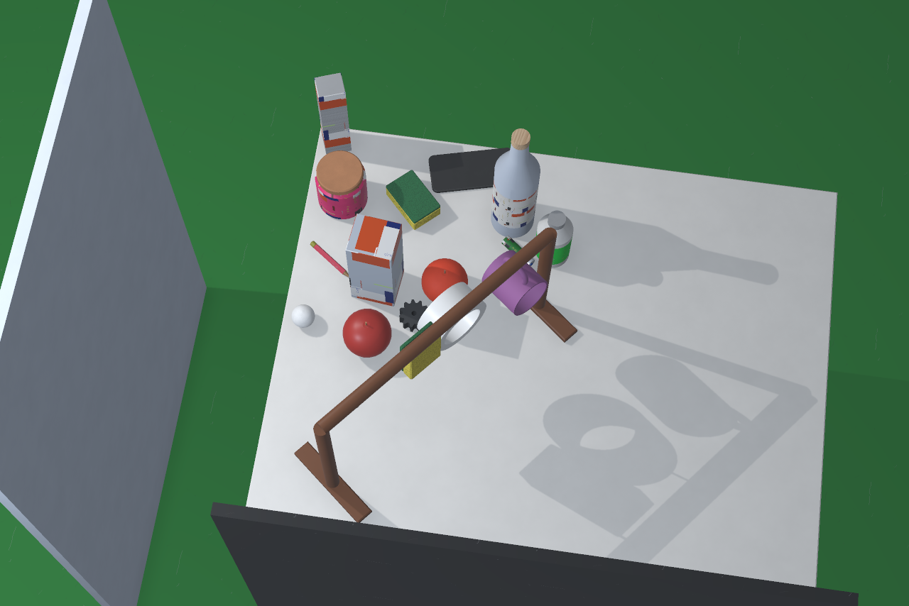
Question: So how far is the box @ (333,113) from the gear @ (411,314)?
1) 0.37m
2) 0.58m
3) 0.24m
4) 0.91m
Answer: 1

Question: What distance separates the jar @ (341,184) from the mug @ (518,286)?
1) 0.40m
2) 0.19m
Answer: 1

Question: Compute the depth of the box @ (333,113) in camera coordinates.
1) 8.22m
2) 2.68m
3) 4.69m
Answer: 2

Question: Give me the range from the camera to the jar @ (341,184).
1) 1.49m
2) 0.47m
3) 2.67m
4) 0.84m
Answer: 3

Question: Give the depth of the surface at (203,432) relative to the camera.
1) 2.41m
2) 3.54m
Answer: 2

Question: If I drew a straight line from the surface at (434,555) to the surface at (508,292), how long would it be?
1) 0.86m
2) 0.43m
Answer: 2

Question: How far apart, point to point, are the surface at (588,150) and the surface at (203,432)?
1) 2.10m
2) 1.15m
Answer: 2

